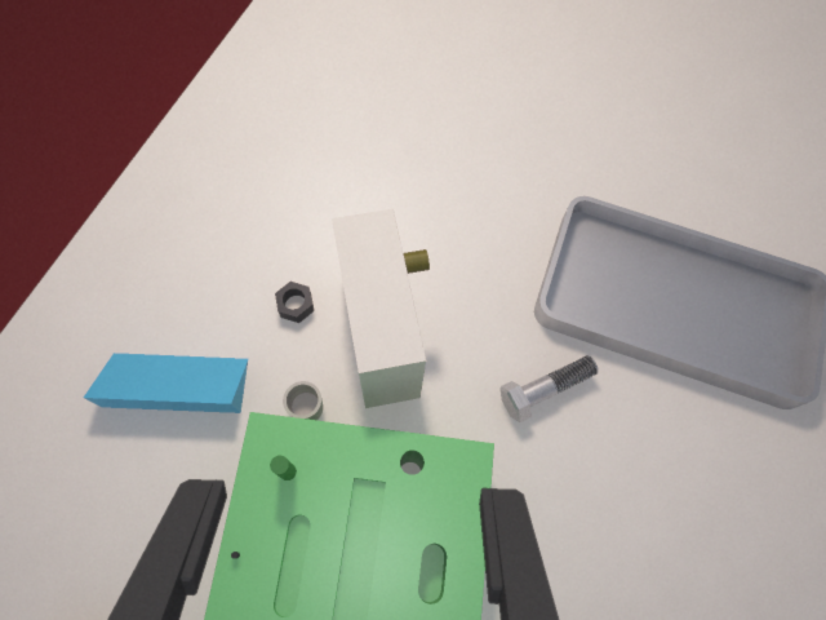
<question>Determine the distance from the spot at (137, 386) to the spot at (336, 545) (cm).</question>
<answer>22.3 centimeters</answer>
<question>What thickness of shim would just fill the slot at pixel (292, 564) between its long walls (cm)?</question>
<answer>1.6 centimeters</answer>
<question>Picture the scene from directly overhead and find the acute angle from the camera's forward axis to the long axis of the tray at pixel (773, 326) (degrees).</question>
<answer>74 degrees</answer>
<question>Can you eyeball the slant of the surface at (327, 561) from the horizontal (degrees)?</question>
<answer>0 degrees</answer>
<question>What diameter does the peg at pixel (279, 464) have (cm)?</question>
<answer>1.3 centimeters</answer>
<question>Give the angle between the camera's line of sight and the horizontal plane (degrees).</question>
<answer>68 degrees</answer>
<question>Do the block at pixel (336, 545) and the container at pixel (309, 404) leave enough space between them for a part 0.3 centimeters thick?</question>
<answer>yes</answer>
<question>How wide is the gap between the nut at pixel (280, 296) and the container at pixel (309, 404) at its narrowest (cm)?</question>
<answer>6.6 centimeters</answer>
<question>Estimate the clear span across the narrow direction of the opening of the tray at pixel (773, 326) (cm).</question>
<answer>12.7 centimeters</answer>
